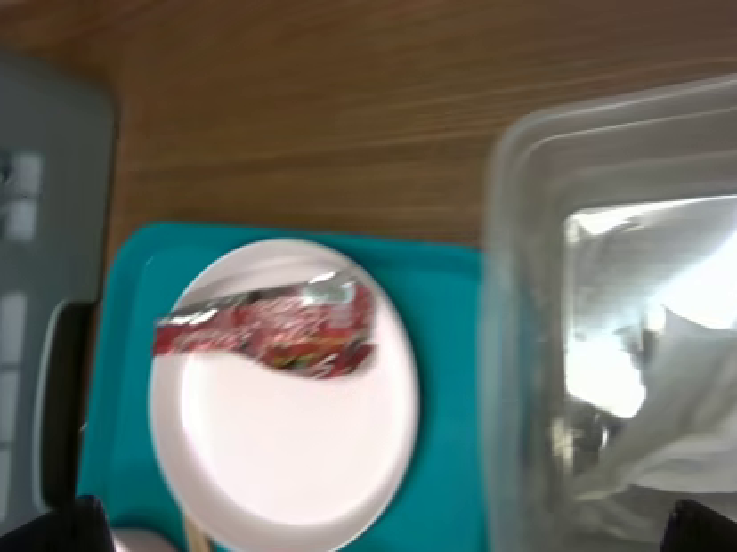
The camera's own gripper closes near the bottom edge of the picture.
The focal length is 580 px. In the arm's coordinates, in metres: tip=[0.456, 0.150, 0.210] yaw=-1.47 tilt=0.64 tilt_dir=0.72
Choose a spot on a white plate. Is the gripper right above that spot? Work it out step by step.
White plate: pixel (283, 446)
Going straight down, the gripper lands at: (520, 441)
Gap right in the image: about -0.160 m
Gap up in the image: about -0.023 m
Image right, in the arm's axes = (cos(yaw), sin(yaw)) = (cos(-1.47), sin(-1.47)) = (0.101, -0.995)
Image up, in the arm's axes = (-sin(yaw), cos(yaw)) = (0.995, 0.101)
Move = gap right * image right + gap up * image up = -0.160 * (0.101, -0.995) + (-0.023) * (0.995, 0.101) = (-0.039, 0.157) m
Goal = tip + move = (0.456, 0.150) + (-0.039, 0.157) = (0.417, 0.307) m
Distance to move = sqrt((-0.039)^2 + 0.157^2) = 0.162 m
Lined up (within 0.02 m)? 0.162 >= 0.02, so no
